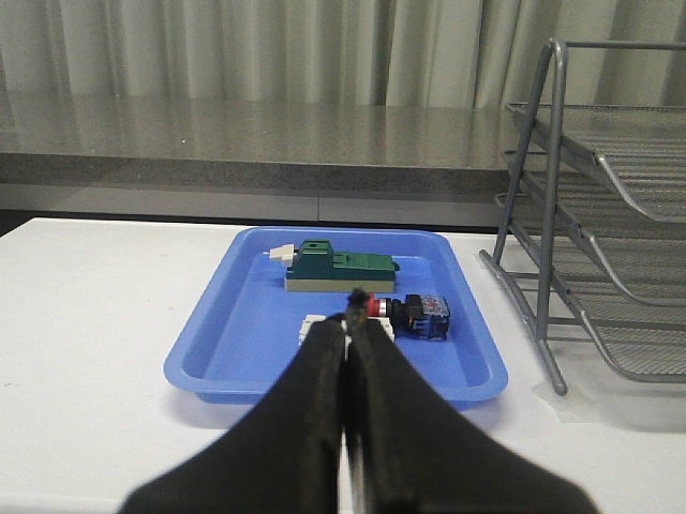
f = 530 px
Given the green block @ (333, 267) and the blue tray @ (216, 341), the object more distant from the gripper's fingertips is the green block.
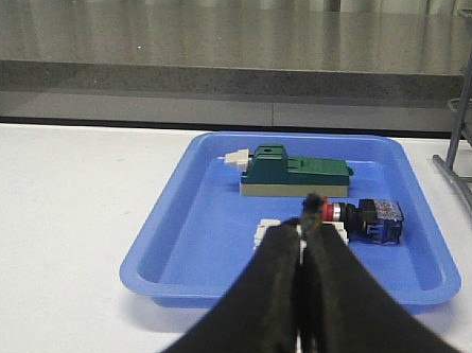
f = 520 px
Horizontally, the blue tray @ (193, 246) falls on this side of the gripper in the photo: left
